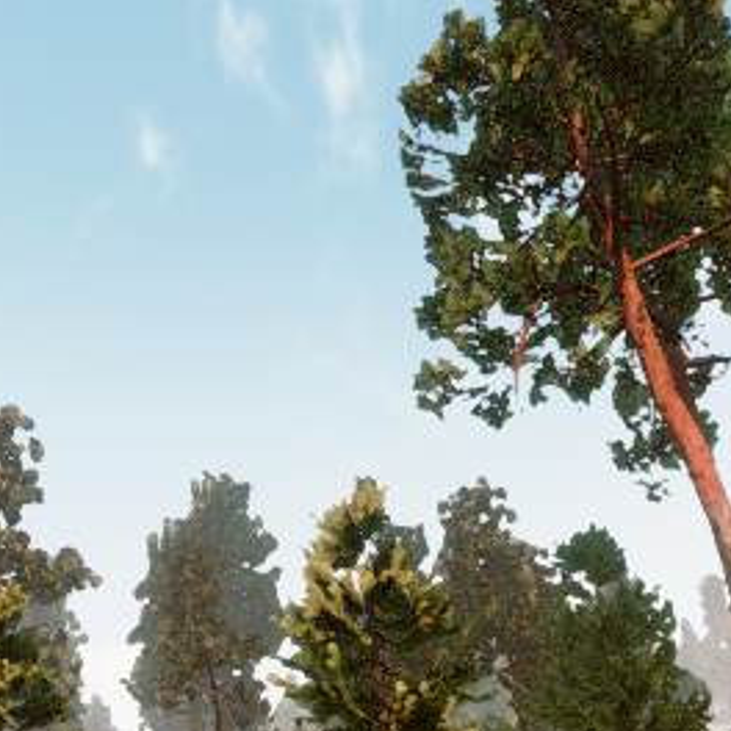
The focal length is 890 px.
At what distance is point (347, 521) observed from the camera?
3649 cm

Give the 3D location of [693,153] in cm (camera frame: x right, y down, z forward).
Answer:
(1425, -882, 3788)

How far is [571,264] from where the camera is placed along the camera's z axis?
136 ft

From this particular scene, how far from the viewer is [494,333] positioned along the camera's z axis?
33.2m

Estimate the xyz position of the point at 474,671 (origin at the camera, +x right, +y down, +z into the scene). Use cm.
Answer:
(449, 1224, 3358)

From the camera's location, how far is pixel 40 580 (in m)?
69.4

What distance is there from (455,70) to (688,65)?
1401cm

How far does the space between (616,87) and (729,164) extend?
13592 mm

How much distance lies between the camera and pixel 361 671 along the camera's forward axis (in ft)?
111

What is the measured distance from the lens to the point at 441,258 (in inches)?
1337

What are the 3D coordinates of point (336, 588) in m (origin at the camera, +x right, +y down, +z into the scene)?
(-0.92, 8.73, 33.58)

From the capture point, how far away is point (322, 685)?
31.2 metres

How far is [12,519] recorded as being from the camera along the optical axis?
73644 mm

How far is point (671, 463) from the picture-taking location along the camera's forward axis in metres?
53.3
